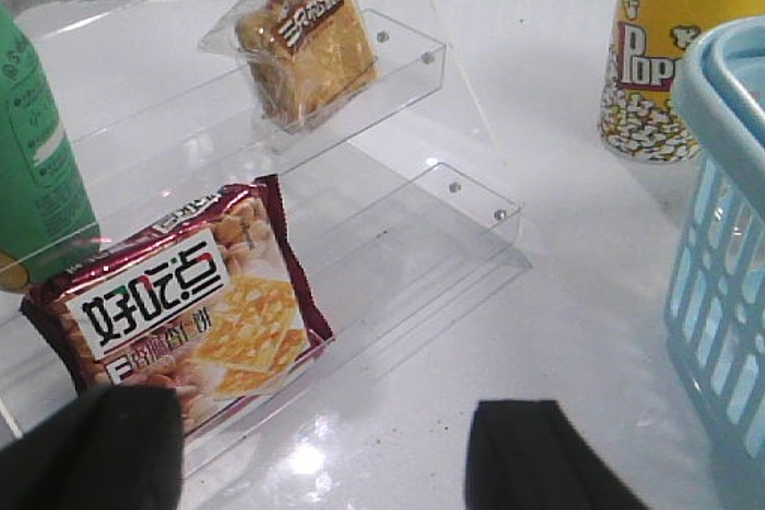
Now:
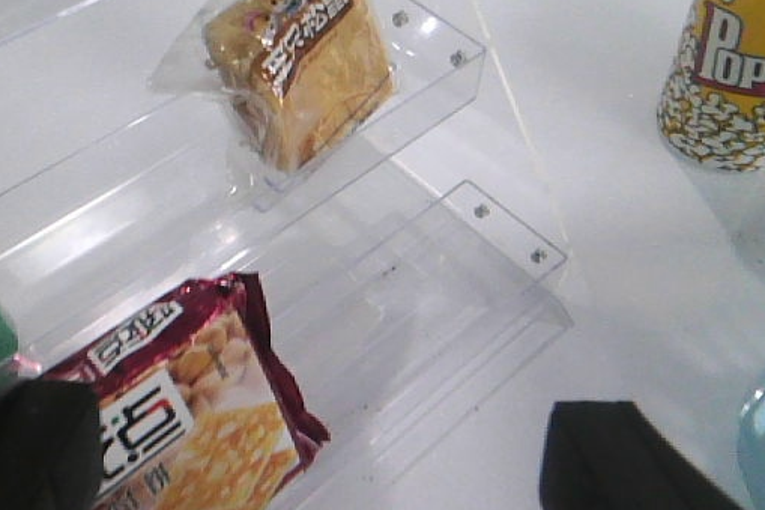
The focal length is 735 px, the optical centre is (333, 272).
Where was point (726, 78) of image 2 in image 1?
[641, 79]
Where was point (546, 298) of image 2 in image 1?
[510, 250]
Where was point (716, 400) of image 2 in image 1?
[648, 313]
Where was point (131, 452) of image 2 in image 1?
[184, 290]
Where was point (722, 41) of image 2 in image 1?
[633, 50]
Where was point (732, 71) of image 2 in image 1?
[644, 72]
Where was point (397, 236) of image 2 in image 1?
[389, 213]
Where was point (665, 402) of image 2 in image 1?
[607, 315]
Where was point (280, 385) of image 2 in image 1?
[294, 278]
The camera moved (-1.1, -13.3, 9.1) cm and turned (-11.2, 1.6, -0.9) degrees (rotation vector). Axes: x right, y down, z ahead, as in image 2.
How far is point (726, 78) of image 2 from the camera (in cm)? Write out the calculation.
Match in image 1: (641, 79)
Lens distortion: small
Corrected for the turn = (641, 79) rotated by (11.2, -1.6, 0.9) degrees = (643, -76)
Disparity in y = -76 - 78 = -154 px
Pixels from centre = -76 - 272 = -348 px
Depth = (focal length · move down - pixels from centre · move ahead) / disparity = (735 · (-13.3) - (-348) · 9.1) / (-154) = (-9775.5 - (-3166.8)) / (-154) = -6608.7 / (-154) = 42.9 cm
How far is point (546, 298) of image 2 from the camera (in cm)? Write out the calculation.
Match in image 1: (510, 250)
Lens distortion: small
Corrected for the turn = (510, 250) rotated by (11.2, -1.6, 0.9) degrees = (494, 107)
Disparity in y = 107 - 298 = -191 px
Pixels from centre = 107 - 272 = -165 px
Depth = (focal length · move down - pixels from centre · move ahead) / disparity = (735 · (-13.3) - (-165) · 9.1) / (-191) = (-9775.5 - (-1501.5)) / (-191) = -8274 / (-191) = 43.3 cm
